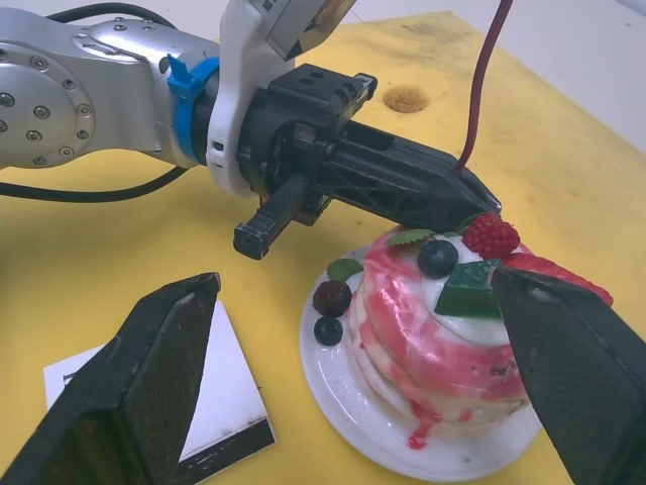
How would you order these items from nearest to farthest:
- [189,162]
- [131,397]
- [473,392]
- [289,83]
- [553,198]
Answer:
[131,397], [473,392], [289,83], [189,162], [553,198]

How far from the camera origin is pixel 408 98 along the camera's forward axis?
1.150ft

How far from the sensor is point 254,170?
16.9cm

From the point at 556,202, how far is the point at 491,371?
0.21 m

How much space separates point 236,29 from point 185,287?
10.2 centimetres

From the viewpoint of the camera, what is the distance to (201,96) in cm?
17.1

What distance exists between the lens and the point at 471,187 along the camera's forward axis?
16.5cm

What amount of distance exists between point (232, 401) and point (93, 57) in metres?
0.16

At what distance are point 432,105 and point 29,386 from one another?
1.108 feet

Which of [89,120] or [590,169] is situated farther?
[590,169]

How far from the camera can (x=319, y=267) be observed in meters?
0.23

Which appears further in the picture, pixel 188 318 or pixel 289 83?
pixel 289 83

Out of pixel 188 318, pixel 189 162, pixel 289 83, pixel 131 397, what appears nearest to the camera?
pixel 131 397

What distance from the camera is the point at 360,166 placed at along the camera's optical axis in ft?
0.54

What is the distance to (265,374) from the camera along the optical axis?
193 mm

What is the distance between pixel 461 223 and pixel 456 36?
14.09 inches

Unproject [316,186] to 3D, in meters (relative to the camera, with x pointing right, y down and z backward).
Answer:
(-0.002, -0.024, -0.175)

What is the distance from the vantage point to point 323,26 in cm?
14.8

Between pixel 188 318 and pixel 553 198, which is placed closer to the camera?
pixel 188 318

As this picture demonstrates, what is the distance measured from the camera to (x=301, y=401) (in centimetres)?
18.8

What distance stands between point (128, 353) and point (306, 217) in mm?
126

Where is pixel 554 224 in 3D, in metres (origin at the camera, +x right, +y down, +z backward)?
(0.163, -0.011, -0.277)

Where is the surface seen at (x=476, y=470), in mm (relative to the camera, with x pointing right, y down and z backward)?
(66, 98, -170)
